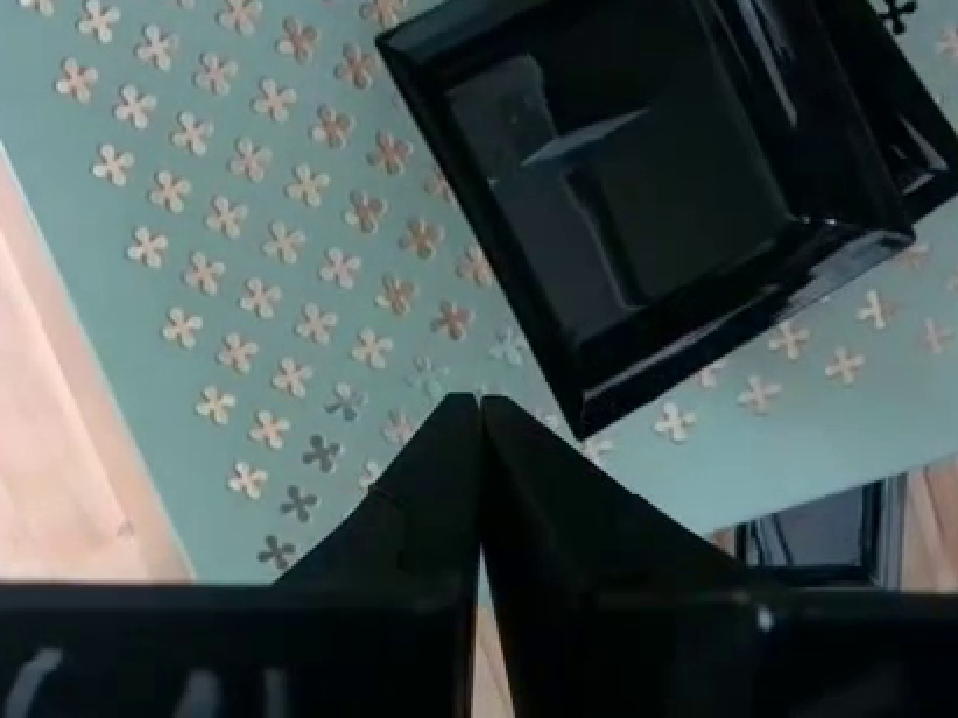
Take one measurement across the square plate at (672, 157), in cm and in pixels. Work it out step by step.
Physical size ~ 6.9 cm
Edges: (478, 239), (887, 31)
Size in pixels = sqrt((887 - 478)**2 + (239 - 31)**2) = 459 px
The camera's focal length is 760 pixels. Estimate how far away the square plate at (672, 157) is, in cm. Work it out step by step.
Distance = focal length * physical size / size in pixels = 760 * 6.9 / 459 = 11.4 cm
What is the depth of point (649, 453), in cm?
14.4
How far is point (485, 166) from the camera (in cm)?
12.4
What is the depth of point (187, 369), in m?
0.14
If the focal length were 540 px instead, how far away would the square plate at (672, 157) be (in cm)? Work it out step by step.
Distance = focal length * physical size / size in pixels = 540 * 6.9 / 459 = 8.1 cm
